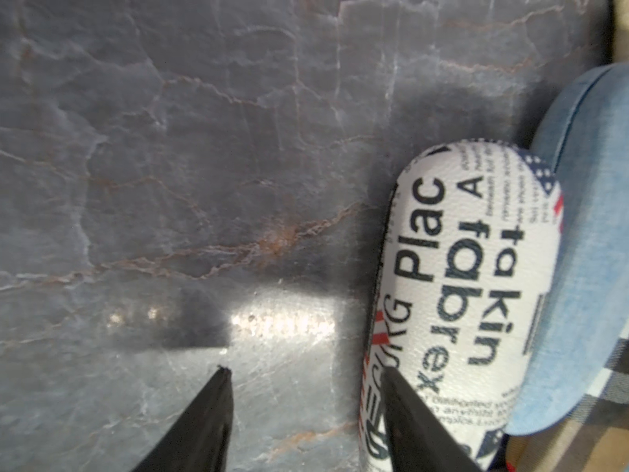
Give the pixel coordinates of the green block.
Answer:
not visible
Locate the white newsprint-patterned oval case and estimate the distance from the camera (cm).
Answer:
(460, 285), 8.7 cm
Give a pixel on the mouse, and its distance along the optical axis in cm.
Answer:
not in view
